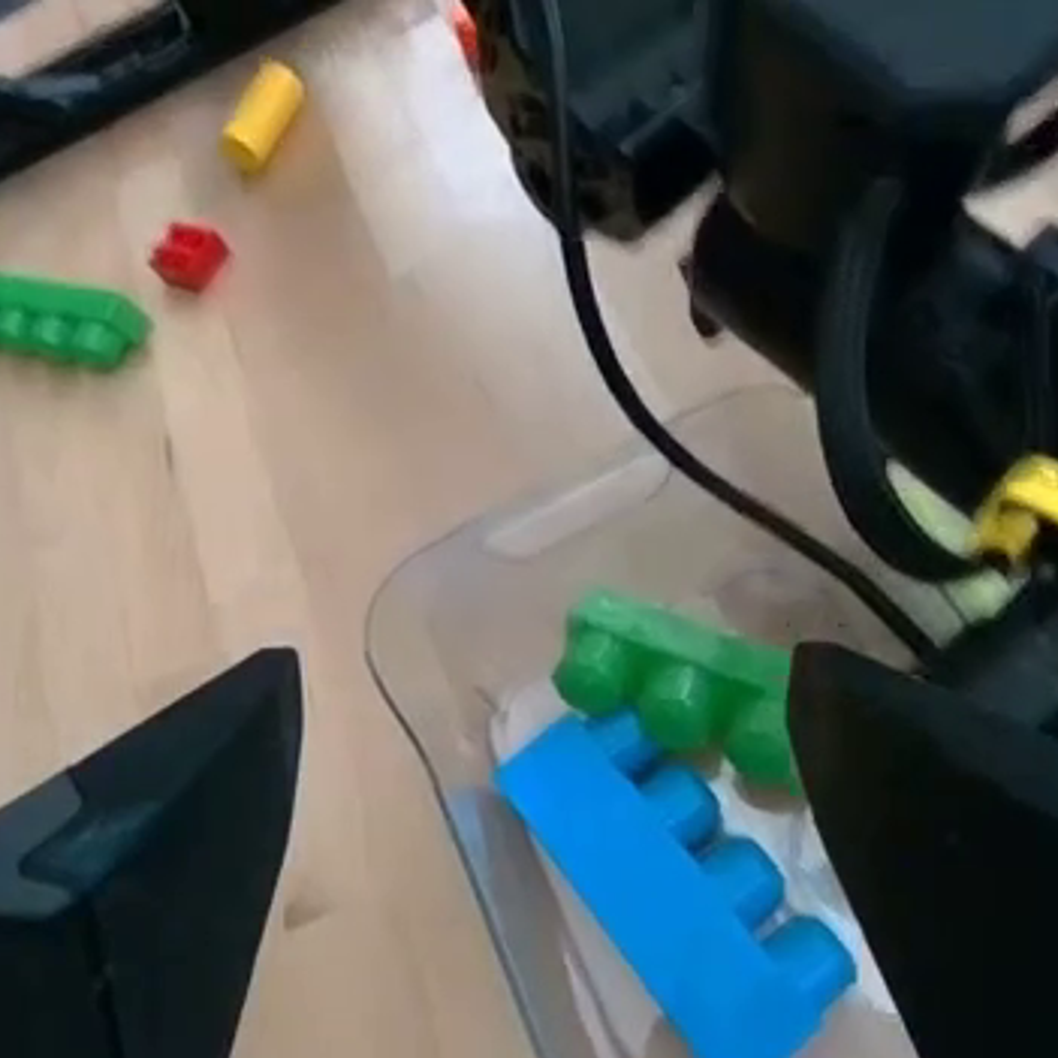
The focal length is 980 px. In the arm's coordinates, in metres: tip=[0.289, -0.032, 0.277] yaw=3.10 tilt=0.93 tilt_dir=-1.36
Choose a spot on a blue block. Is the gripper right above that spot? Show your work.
Blue block: pixel (676, 887)
Where the gripper would land: (729, 968)
Gap right in the picture ≈ -0.013 m
Gap up in the picture ≈ 0.025 m
Picture right, in the arm's axes = (cos(yaw), sin(yaw)) = (cos(3.10), sin(3.10)) = (-0.999, 0.042)
Picture up, in the arm's axes = (-sin(yaw), cos(yaw)) = (-0.042, -0.999)
Move = gap right × picture right + gap up × picture up = -0.013 × (-0.999, 0.042) + 0.025 × (-0.042, -0.999) = (0.012, -0.026) m
Goal = tip + move = (0.289, -0.032) + (0.012, -0.026) = (0.301, -0.058) m
Length of the move = √(0.012² + (-0.026)²) = 0.029 m
Lined up (within 0.02 m)? 0.029 ≥ 0.02, so no
